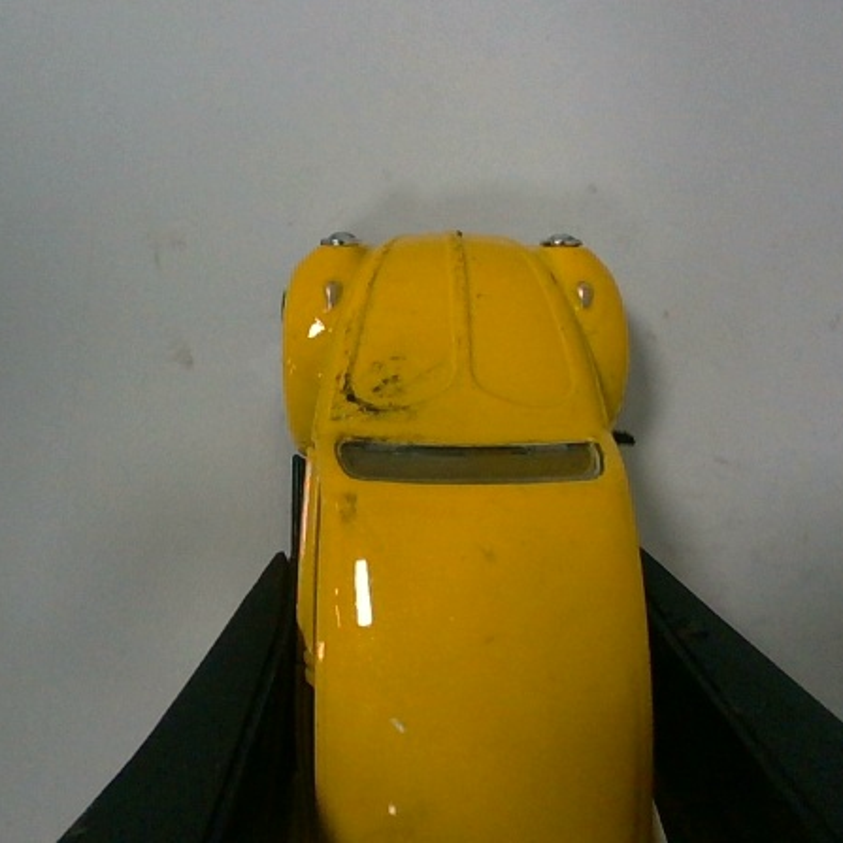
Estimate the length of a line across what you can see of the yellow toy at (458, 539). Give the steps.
Real size ≈ 3.7 cm
Opposite edges: (298, 547), (635, 531)
Size in the image = √((635 - 298)² + (547 - 531)²) = 337 px
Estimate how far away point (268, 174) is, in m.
0.129
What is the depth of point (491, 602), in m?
0.075
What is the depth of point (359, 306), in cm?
9.6
